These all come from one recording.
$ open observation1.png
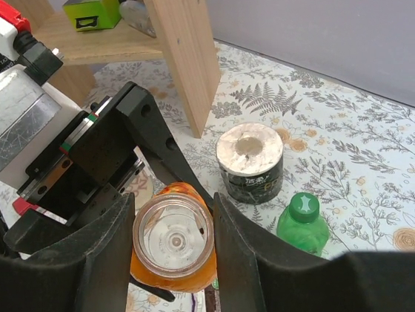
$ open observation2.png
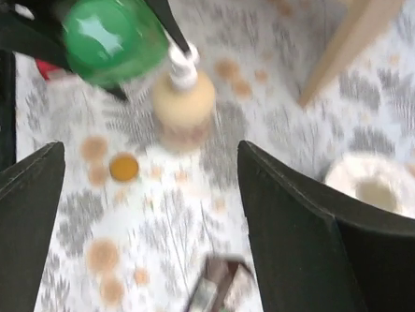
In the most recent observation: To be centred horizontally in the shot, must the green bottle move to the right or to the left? right
